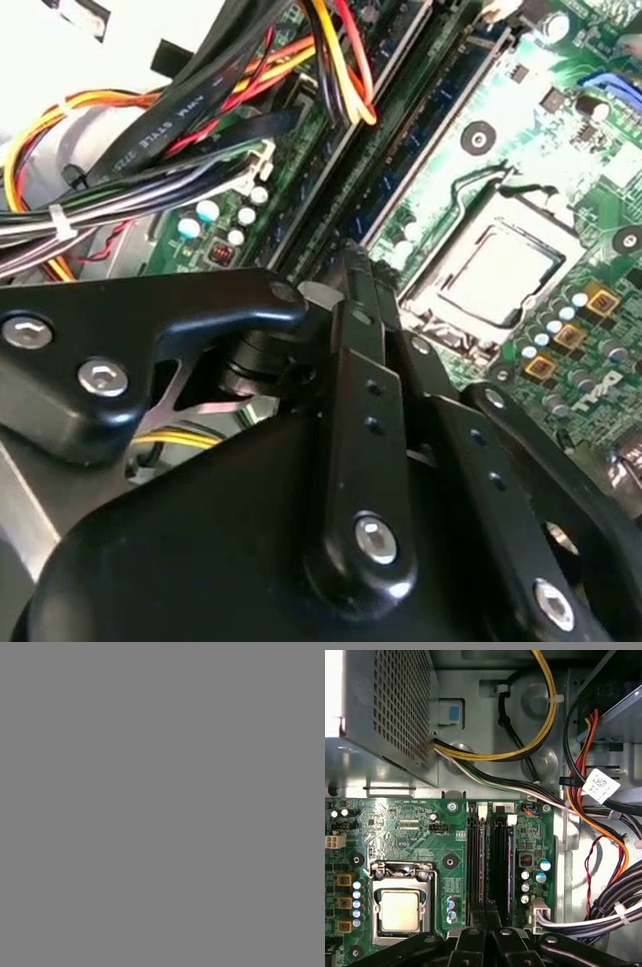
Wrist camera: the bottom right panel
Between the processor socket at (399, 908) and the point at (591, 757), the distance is 190 millimeters.
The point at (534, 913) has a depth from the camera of 183 millimeters.
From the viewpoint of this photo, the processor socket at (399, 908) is 196 millimeters away.
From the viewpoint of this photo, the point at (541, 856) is 202 millimeters away.
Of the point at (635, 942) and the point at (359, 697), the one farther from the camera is the point at (635, 942).
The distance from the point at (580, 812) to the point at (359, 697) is 154 millimeters.
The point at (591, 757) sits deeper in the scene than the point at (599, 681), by 37 millimeters.
